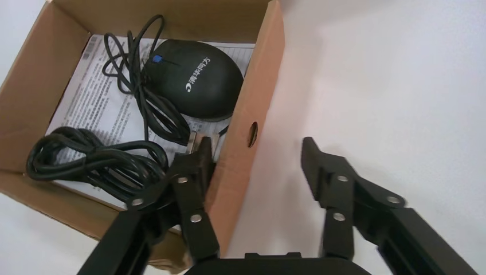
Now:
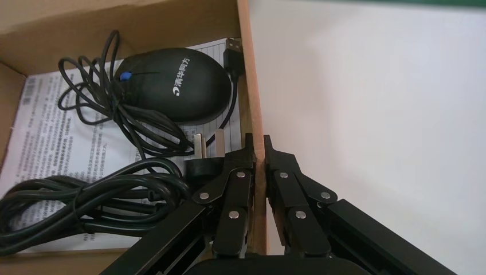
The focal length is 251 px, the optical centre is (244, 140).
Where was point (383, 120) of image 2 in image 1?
[409, 89]
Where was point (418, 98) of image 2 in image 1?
[450, 59]
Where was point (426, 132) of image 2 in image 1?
[465, 98]
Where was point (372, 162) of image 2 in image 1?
[401, 138]
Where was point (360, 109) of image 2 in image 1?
[381, 79]
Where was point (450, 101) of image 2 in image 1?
out of view
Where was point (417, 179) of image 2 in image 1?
[459, 153]
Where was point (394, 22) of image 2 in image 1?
out of view
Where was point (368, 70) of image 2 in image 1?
[386, 33]
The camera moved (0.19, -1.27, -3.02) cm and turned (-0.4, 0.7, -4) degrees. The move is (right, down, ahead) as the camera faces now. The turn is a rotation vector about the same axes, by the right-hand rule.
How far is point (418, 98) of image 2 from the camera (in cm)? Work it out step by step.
Match in image 1: (450, 59)
Lens distortion: small
Without the rotation = (450, 59) rotated by (0.4, -0.7, 4) degrees = (450, 72)
Disparity in x = 450 − 418 = 32 px
Pixels from centre = 450 − 244 = 206 px
Depth = (focal length × move right − pixels from centre × move ahead) ÷ disparity = (251 × 0.19 − 206 × (-3.02)) ÷ 32 = (47.69 − (-622.12)) ÷ 32 = 669.81 ÷ 32 = 20.9 cm
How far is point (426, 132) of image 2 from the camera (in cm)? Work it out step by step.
Match in image 1: (465, 98)
Lens distortion: small
Without the rotation = (465, 98) rotated by (0.4, -0.7, 4) degrees = (462, 112)
Disparity in x = 462 − 426 = 36 px
Pixels from centre = 462 − 244 = 218 px
Depth = (focal length × move right − pixels from centre × move ahead) ÷ disparity = (251 × 0.19 − 218 × (-3.02)) ÷ 36 = (47.69 − (-658.36)) ÷ 36 = 706.05 ÷ 36 = 19.6 cm
